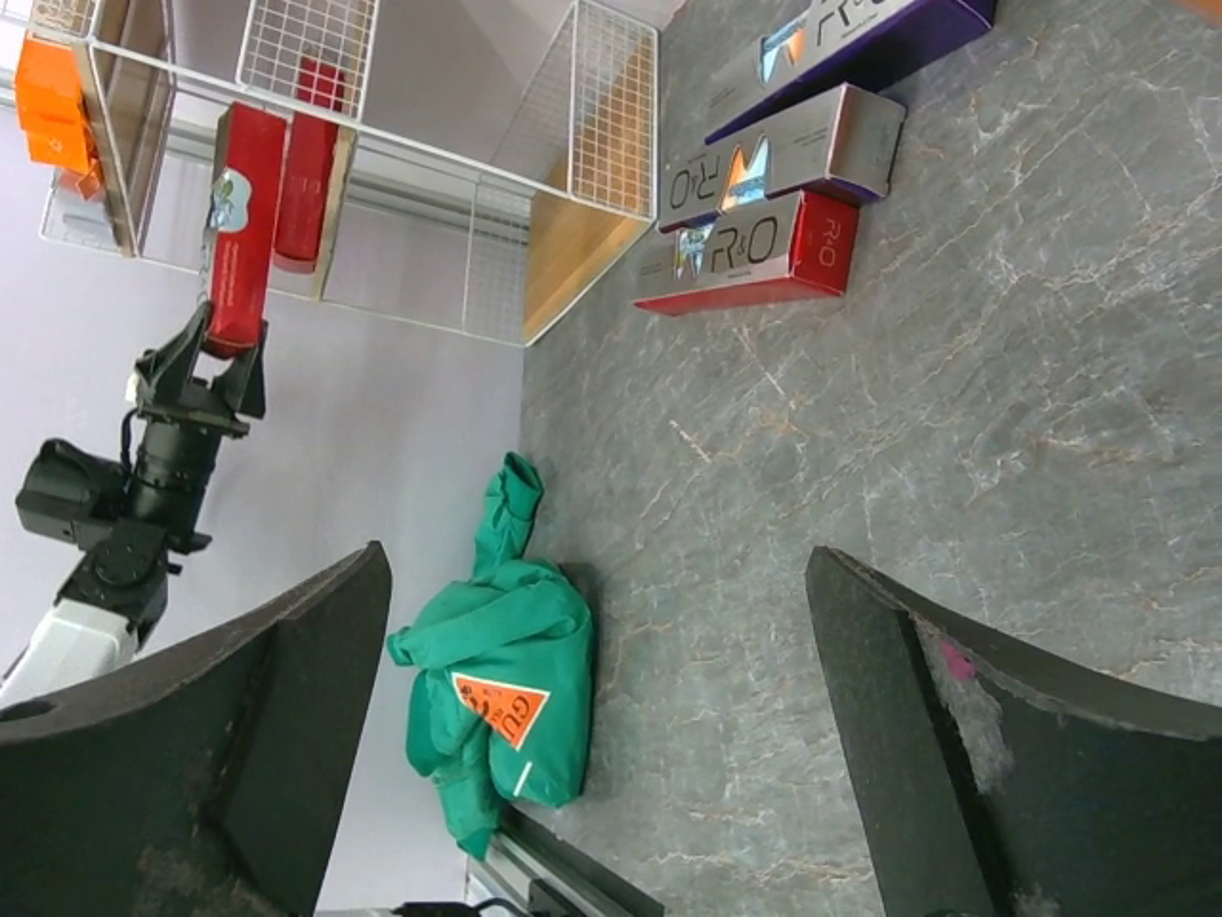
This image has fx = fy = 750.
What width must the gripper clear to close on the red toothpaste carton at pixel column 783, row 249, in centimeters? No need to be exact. Approx. 6 cm.
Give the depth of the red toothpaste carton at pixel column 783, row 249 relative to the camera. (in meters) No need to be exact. Approx. 0.40 m.
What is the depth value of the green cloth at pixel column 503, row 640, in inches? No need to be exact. Approx. 24 in.
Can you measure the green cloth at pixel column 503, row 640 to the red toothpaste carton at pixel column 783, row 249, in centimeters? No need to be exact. Approx. 38 cm.
